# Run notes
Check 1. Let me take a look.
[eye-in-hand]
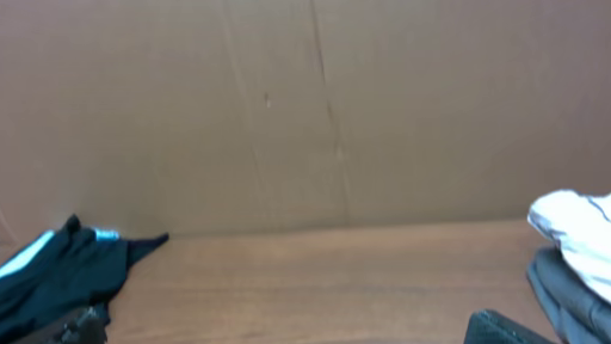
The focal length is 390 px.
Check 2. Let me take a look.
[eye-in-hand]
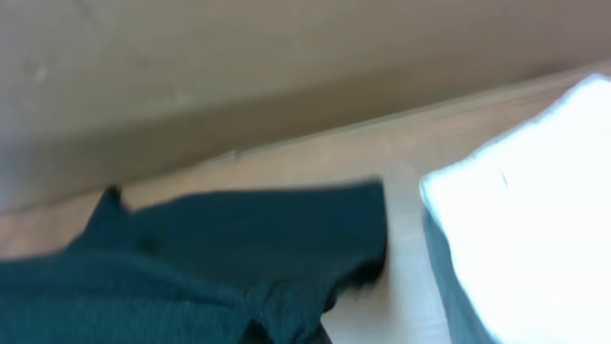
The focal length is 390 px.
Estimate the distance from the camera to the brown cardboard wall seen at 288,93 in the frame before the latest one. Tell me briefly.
Roughly 64.3 centimetres from the viewpoint.
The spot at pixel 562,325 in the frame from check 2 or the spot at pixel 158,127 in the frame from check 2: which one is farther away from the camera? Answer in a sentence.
The spot at pixel 158,127 in the frame from check 2 is further.
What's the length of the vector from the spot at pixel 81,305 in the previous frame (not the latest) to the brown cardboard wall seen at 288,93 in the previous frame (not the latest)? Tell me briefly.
Close to 47.2 centimetres.
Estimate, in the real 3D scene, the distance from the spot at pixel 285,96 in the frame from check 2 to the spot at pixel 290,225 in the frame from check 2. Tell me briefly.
Somewhere around 16.4 centimetres.
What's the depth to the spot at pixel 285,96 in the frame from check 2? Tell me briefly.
Approximately 48.8 centimetres.
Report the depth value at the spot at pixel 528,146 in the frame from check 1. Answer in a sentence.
The spot at pixel 528,146 in the frame from check 1 sits about 62.3 centimetres away.
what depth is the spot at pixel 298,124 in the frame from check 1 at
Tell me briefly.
It's 66.4 centimetres away.
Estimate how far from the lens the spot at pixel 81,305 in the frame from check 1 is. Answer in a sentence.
The camera is 58.0 centimetres from the spot at pixel 81,305 in the frame from check 1.
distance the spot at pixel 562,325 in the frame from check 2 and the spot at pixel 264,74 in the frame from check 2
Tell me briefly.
36.9 centimetres
